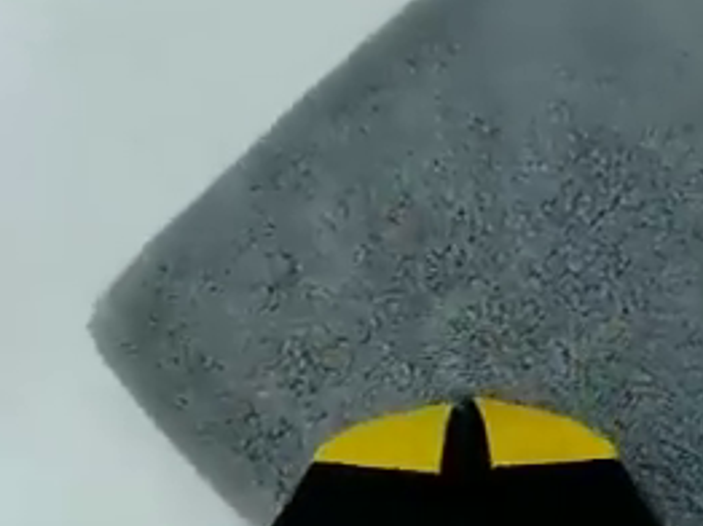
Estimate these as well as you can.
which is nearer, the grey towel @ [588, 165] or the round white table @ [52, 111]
The grey towel
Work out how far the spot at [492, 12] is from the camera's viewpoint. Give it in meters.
0.171 meters
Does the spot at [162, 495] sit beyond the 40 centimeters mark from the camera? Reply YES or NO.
NO
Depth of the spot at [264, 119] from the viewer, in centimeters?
20.3 centimeters
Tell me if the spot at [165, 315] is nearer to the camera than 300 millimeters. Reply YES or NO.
YES
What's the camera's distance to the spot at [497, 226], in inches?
5.5 inches
